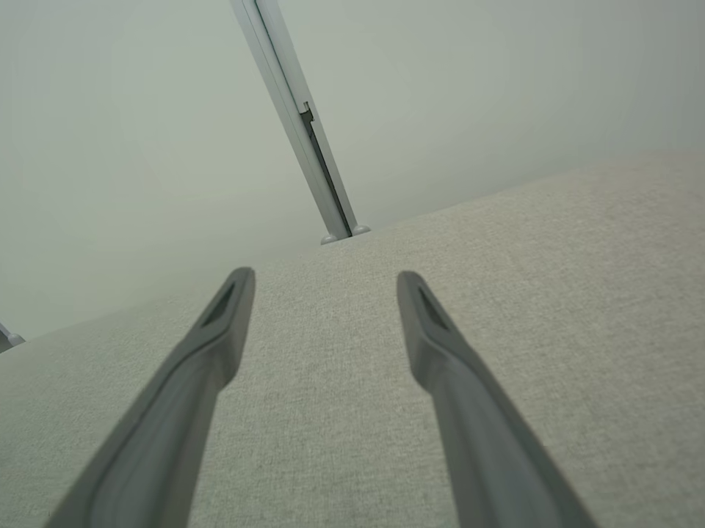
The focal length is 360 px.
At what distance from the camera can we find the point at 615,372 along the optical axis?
194 mm

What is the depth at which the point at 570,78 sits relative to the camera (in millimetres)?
592

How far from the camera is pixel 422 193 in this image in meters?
0.709

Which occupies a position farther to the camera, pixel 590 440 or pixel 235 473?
pixel 235 473

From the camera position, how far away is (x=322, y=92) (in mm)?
615

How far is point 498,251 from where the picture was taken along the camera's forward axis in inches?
12.30

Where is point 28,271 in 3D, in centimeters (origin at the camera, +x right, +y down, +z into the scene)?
(-81.8, 2.0, 83.6)

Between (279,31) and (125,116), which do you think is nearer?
(279,31)

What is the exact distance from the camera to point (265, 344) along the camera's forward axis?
301 mm

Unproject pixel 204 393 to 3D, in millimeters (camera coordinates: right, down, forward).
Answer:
(-30, 26, 70)

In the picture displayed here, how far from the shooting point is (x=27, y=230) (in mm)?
774

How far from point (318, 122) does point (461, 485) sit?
2.150ft

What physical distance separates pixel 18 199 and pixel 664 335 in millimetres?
1074

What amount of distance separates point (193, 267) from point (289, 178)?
322mm

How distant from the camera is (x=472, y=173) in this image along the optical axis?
0.684 metres

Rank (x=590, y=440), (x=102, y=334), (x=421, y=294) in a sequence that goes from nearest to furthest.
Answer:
(x=421, y=294)
(x=590, y=440)
(x=102, y=334)

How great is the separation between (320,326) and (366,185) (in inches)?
18.15

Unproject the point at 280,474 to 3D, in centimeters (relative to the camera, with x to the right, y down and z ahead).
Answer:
(-4.1, 11.9, 20.1)

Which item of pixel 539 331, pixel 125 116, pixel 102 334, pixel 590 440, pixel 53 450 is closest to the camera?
pixel 590 440

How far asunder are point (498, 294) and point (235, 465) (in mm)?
210

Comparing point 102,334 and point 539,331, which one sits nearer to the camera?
point 539,331

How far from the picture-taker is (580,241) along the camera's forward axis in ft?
0.956

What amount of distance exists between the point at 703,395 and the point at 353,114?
590mm
